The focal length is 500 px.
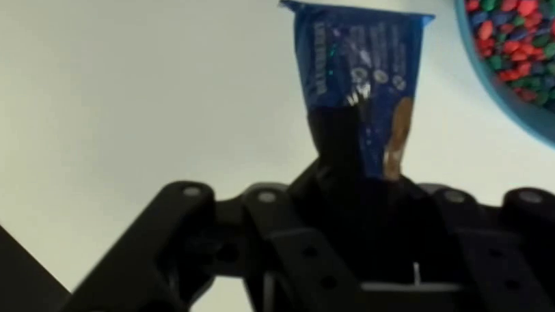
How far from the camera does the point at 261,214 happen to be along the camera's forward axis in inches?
4.65

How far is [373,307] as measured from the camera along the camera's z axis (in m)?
0.084

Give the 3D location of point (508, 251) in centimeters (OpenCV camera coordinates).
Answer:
(4.4, 1.8, 10.1)

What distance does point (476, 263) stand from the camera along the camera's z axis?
0.322 ft

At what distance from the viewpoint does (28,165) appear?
299 millimetres

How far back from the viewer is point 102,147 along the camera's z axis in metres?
0.296

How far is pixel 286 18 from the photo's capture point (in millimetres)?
274

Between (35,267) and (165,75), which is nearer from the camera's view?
(165,75)

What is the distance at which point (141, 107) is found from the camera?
0.288 metres

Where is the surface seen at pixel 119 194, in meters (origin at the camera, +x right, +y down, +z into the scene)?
(-0.099, 0.024, 0.309)

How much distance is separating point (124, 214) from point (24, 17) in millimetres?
131

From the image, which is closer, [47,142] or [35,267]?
[47,142]

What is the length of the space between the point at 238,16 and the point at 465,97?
0.139 metres

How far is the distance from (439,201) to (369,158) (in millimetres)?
26

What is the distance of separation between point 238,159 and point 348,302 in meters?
0.221

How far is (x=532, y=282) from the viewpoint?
0.299ft

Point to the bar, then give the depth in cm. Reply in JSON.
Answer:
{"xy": [365, 57], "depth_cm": 15.1}
